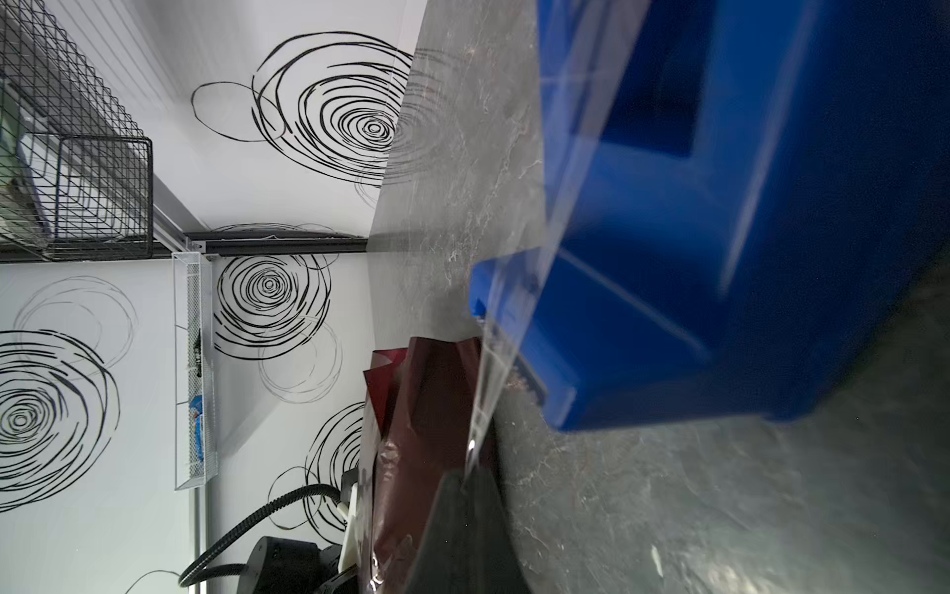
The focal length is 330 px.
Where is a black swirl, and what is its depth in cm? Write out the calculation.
Pixel: (272, 310)
Opposite edges: (271, 256), (273, 358)
Size in pixels = √((273 - 271)² + (358 - 256)²) = 102 px
Actual size ≈ 24.4 cm
Distance = focal length × actual size / size in pixels = 330 × 24.4 / 102 = 78.9 cm
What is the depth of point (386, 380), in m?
0.218
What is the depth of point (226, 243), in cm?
81.0
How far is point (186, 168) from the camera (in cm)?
57.8
